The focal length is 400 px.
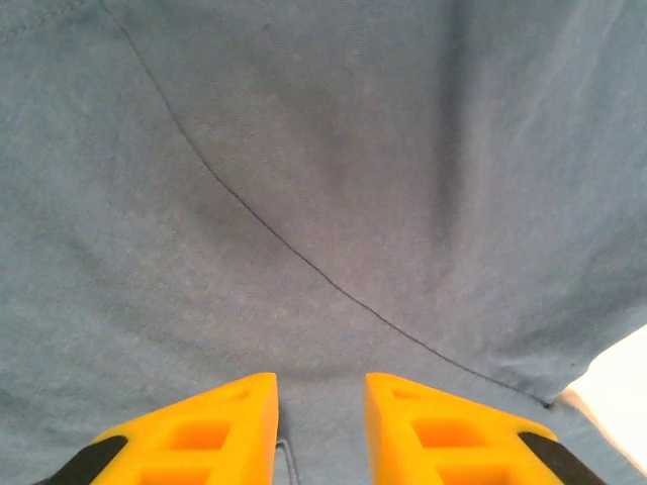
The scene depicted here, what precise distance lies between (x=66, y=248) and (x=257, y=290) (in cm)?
5.6

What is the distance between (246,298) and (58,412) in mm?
69

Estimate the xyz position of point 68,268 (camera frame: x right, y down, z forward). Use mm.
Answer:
(-71, 7, 112)

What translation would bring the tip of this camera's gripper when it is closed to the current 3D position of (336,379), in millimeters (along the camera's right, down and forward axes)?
(6, 14, 52)

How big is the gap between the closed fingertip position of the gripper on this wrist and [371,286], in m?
0.05

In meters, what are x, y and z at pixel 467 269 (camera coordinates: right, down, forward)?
(0.054, 0.009, 0.144)

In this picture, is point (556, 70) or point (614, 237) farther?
point (614, 237)

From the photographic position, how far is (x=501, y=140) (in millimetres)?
132

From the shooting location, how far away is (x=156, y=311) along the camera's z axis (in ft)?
0.40

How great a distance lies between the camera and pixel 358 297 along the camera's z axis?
0.449 feet

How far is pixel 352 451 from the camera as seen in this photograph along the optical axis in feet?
0.51

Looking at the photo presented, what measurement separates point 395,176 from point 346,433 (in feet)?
0.33

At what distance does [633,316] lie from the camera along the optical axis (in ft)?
0.56

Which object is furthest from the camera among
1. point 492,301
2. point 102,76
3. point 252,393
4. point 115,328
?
point 492,301

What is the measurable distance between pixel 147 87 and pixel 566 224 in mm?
150

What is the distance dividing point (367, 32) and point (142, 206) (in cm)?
8.1

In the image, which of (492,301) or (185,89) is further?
(492,301)

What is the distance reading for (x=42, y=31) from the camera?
0.311 feet

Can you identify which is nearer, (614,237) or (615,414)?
(614,237)

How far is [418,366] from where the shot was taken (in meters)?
0.15

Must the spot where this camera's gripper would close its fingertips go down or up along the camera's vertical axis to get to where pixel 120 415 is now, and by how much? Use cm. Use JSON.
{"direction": "down", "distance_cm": 2.1}

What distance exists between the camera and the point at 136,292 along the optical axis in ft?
0.39

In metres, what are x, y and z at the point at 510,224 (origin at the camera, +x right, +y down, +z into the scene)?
(0.069, -0.007, 0.143)

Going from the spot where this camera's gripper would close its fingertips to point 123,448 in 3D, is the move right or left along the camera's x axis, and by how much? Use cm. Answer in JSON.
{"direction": "left", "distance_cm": 3.0}

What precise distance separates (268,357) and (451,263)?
0.237 feet

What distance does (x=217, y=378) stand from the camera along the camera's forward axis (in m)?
0.13

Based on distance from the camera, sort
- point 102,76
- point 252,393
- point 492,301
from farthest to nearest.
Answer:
point 492,301 > point 102,76 > point 252,393
